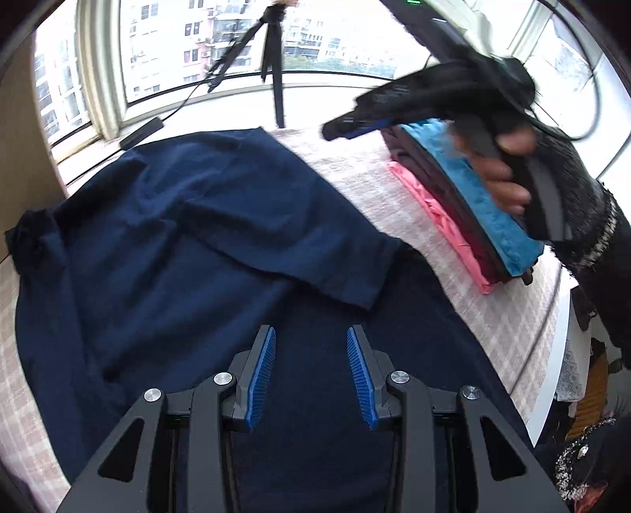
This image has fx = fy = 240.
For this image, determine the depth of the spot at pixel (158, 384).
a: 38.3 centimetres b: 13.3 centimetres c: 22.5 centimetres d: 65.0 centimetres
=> b
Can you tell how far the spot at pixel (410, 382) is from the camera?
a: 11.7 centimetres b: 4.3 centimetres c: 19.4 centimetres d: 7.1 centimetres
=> d
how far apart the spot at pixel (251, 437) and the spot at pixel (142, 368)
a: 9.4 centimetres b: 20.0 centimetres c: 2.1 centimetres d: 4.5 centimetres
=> a
